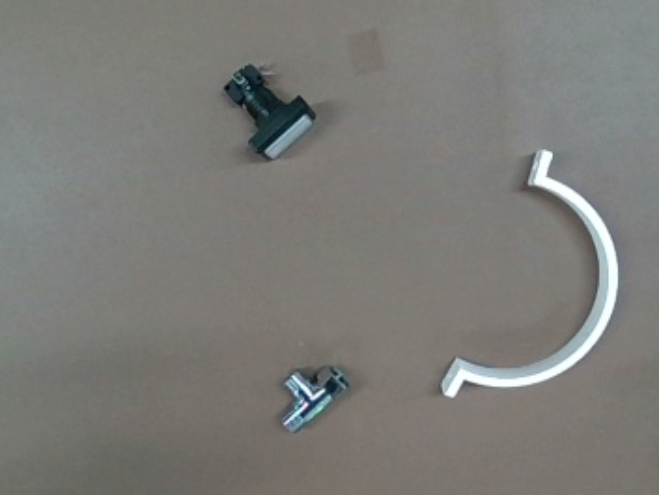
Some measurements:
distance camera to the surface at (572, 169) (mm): 542
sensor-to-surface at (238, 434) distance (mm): 571
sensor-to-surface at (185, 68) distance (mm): 556
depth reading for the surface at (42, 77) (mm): 563
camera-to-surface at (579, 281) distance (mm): 547
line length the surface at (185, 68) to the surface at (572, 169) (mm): 299
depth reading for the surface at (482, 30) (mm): 540
